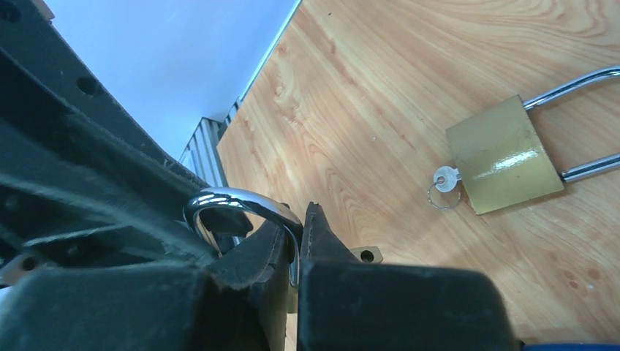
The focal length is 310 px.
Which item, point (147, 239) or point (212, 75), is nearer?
point (147, 239)

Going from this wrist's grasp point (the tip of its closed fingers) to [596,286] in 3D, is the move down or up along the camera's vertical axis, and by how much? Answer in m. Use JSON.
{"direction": "down", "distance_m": 0.043}

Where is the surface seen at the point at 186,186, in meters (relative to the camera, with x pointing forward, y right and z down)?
(0.114, -0.044, 0.004)

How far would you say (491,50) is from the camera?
0.229 metres

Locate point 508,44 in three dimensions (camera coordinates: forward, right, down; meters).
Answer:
(0.221, 0.144, -0.092)

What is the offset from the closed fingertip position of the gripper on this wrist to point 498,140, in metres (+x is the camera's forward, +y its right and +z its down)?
(0.052, 0.130, -0.039)

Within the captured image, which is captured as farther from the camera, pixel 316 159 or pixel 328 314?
pixel 316 159

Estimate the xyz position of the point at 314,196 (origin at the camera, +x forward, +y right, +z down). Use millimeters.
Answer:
(346, 8, 25)

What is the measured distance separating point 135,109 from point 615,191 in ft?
2.011

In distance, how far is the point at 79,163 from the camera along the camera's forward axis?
106 millimetres

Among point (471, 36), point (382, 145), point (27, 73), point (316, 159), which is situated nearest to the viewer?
point (27, 73)

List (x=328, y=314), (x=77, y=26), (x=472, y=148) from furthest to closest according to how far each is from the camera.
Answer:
1. (x=77, y=26)
2. (x=472, y=148)
3. (x=328, y=314)

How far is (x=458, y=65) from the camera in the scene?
24.6 centimetres

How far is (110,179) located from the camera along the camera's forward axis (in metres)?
0.108

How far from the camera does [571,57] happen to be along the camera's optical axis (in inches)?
7.60

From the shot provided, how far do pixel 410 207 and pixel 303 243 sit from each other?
0.186 metres

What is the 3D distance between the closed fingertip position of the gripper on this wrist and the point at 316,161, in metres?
0.205

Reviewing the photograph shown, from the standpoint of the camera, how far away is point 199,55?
0.513 m

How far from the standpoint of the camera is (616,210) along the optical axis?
168 mm

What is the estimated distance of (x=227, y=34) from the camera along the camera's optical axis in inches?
19.74

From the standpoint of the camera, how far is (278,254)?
0.087m

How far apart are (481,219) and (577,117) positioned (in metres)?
0.083

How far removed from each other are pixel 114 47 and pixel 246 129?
0.226 metres

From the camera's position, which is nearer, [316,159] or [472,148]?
[472,148]

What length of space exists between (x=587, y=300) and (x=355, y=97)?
235 millimetres

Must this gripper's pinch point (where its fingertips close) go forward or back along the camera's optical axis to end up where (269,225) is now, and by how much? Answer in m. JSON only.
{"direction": "back", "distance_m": 0.037}

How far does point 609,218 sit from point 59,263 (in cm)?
27.2
